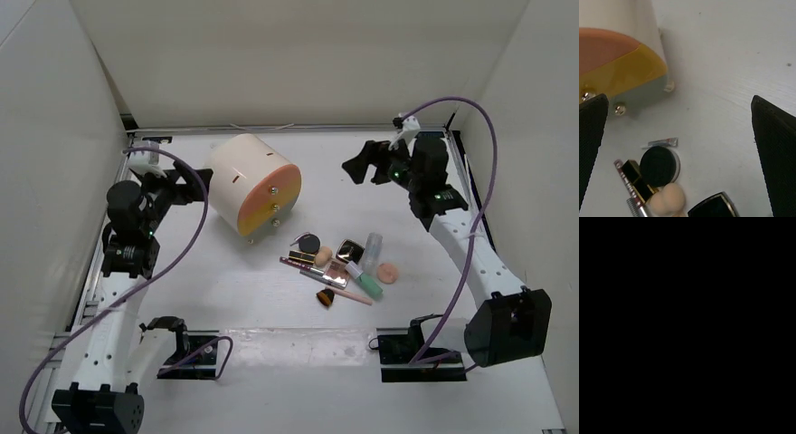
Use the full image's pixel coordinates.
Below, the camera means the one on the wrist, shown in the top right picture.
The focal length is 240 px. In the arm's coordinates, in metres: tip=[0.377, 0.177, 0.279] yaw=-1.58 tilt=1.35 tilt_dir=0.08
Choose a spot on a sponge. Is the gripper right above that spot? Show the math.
Sponge: pixel (667, 200)
Spot straight below the gripper: (743, 153)
Error right in the image ≈ -0.112 m
Error up in the image ≈ -0.066 m
Image right, in the arm's axes = (cos(yaw), sin(yaw)) = (cos(-1.58), sin(-1.58)) = (-0.009, -1.000)
Image up, in the arm's axes = (-sin(yaw), cos(yaw)) = (1.000, -0.009)
Move = error right * image right + error up * image up = -0.112 * (-0.009, -1.000) + (-0.066) * (1.000, -0.009) = (-0.065, 0.113) m
New position = tip + move = (0.377, 0.177) + (-0.065, 0.113) = (0.312, 0.290) m
Length of the move = sqrt((-0.065)^2 + 0.113^2) = 0.130 m
Lined up (within 0.02 m)? 0.130 >= 0.02, so no
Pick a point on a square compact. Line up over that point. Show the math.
Square compact: pixel (716, 207)
Spot straight below the gripper: (743, 153)
Error right in the image ≈ -0.041 m
Error up in the image ≈ -0.074 m
Image right, in the arm's axes = (cos(yaw), sin(yaw)) = (cos(-1.58), sin(-1.58)) = (-0.009, -1.000)
Image up, in the arm's axes = (-sin(yaw), cos(yaw)) = (1.000, -0.009)
Move = error right * image right + error up * image up = -0.041 * (-0.009, -1.000) + (-0.074) * (1.000, -0.009) = (-0.074, 0.042) m
New position = tip + move = (0.377, 0.177) + (-0.074, 0.042) = (0.303, 0.219) m
Length of the move = sqrt((-0.074)^2 + 0.042^2) = 0.085 m
Lined up already (within 0.02 m)? 0.085 >= 0.02, so no
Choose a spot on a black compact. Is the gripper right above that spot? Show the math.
Black compact: pixel (659, 164)
Spot straight below the gripper: (743, 153)
Error right in the image ≈ -0.130 m
Error up in the image ≈ -0.015 m
Image right, in the arm's axes = (cos(yaw), sin(yaw)) = (cos(-1.58), sin(-1.58)) = (-0.009, -1.000)
Image up, in the arm's axes = (-sin(yaw), cos(yaw)) = (1.000, -0.009)
Move = error right * image right + error up * image up = -0.130 * (-0.009, -1.000) + (-0.015) * (1.000, -0.009) = (-0.014, 0.130) m
New position = tip + move = (0.377, 0.177) + (-0.014, 0.130) = (0.363, 0.307) m
Length of the move = sqrt((-0.014)^2 + 0.130^2) = 0.131 m
Lined up (within 0.02 m)? 0.131 >= 0.02, so no
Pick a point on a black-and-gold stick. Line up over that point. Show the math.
Black-and-gold stick: pixel (632, 175)
Spot straight below the gripper: (743, 153)
Error right in the image ≈ -0.182 m
Error up in the image ≈ -0.031 m
Image right, in the arm's axes = (cos(yaw), sin(yaw)) = (cos(-1.58), sin(-1.58)) = (-0.009, -1.000)
Image up, in the arm's axes = (-sin(yaw), cos(yaw)) = (1.000, -0.009)
Move = error right * image right + error up * image up = -0.182 * (-0.009, -1.000) + (-0.031) * (1.000, -0.009) = (-0.029, 0.182) m
New position = tip + move = (0.377, 0.177) + (-0.029, 0.182) = (0.348, 0.359) m
Length of the move = sqrt((-0.029)^2 + 0.182^2) = 0.184 m
Lined up already (within 0.02 m)? 0.184 >= 0.02, so no
